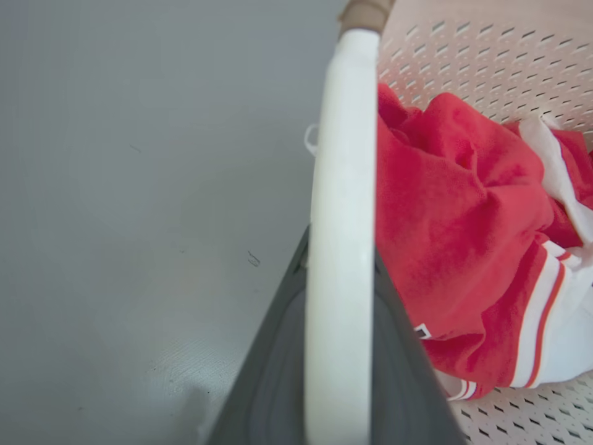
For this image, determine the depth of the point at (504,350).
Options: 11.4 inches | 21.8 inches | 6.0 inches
6.0 inches

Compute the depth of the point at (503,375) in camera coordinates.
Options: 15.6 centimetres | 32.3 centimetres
15.6 centimetres

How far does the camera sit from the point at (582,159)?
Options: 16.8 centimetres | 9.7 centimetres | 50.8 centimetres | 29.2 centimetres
16.8 centimetres

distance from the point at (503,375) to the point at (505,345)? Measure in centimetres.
2.0 centimetres

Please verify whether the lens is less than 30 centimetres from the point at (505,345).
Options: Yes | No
Yes

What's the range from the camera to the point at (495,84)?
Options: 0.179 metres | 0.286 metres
0.179 metres

